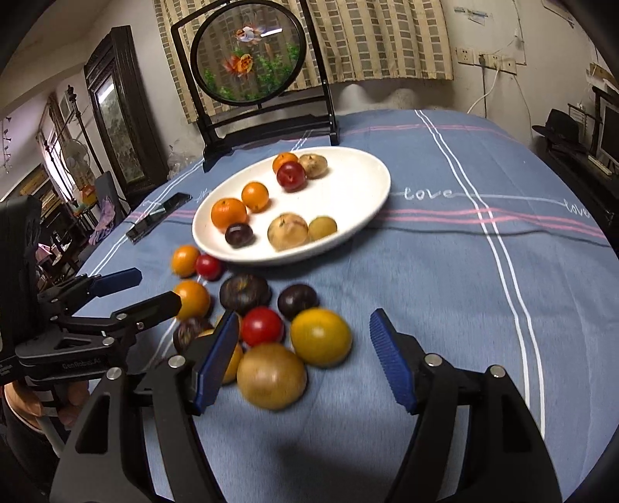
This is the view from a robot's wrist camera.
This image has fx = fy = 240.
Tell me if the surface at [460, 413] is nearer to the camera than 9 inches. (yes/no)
Yes

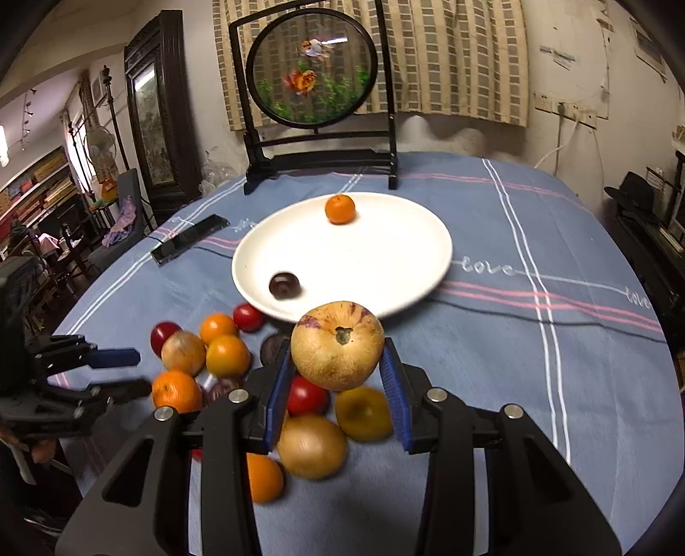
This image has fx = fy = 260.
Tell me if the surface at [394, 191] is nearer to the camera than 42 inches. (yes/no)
Yes

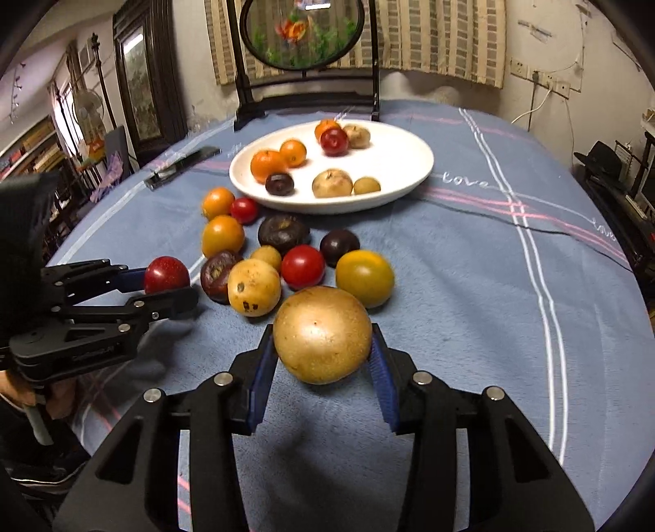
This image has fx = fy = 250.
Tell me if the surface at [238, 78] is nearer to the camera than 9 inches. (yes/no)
No

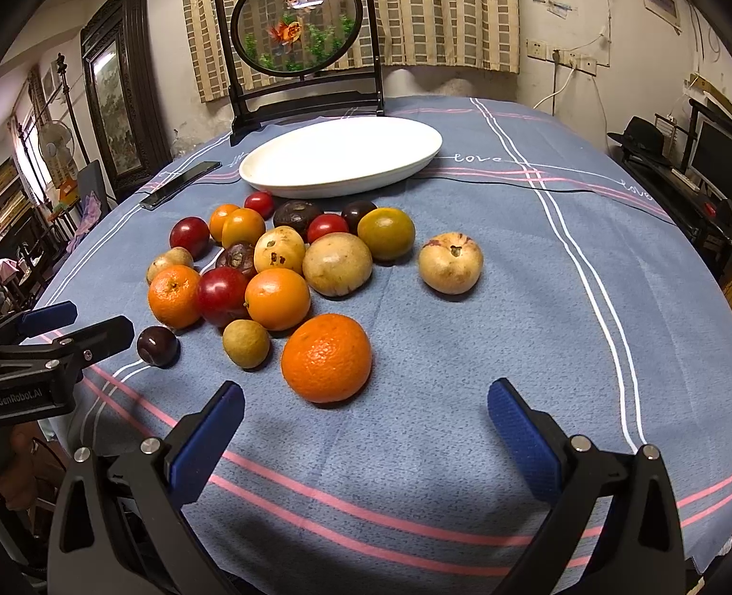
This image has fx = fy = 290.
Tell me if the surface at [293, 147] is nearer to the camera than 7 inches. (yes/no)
No

